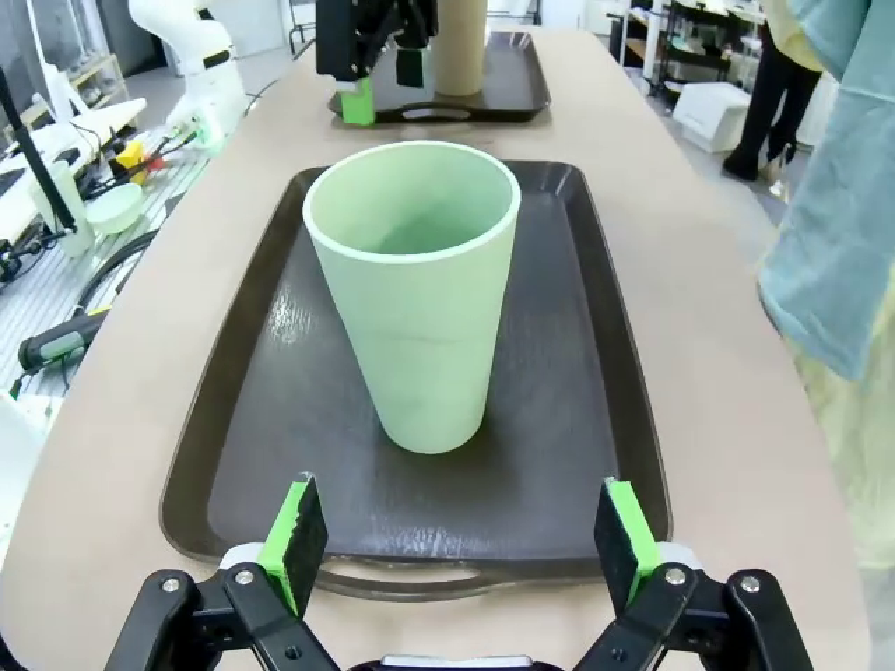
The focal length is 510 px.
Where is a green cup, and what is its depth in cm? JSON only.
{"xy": [413, 299], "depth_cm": 18.2}
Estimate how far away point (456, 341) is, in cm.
21.0
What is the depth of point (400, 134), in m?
0.581
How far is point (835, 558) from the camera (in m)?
0.235
